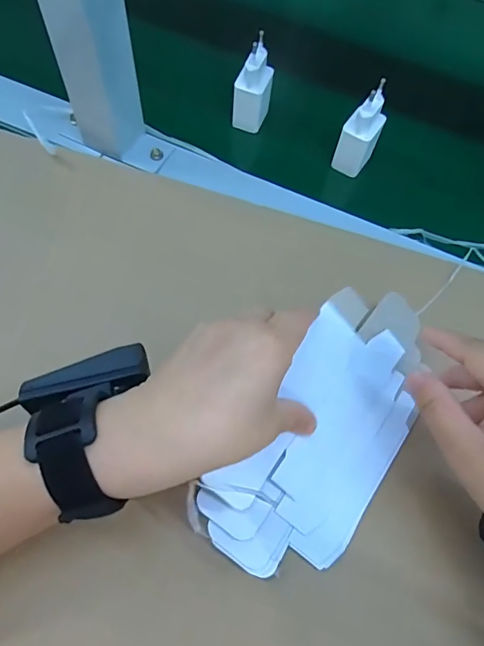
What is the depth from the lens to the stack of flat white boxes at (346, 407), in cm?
29.0
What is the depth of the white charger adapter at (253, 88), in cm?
42.0
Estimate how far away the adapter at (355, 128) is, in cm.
40.3
